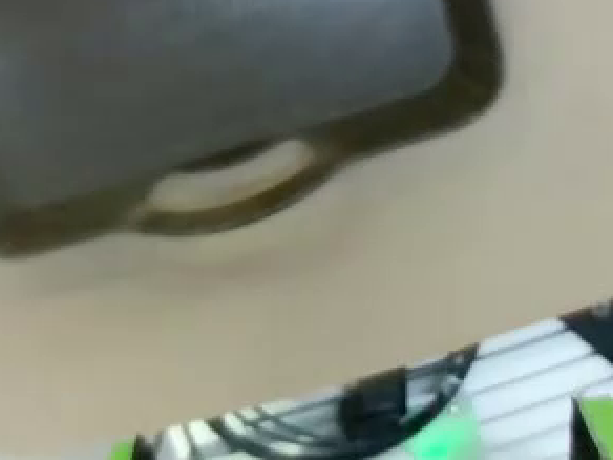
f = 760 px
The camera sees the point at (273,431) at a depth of 55.2 centimetres.
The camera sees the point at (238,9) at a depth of 35.7 centimetres.
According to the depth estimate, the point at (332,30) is 36.3 centimetres from the camera.
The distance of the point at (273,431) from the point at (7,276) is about 24.1 centimetres.
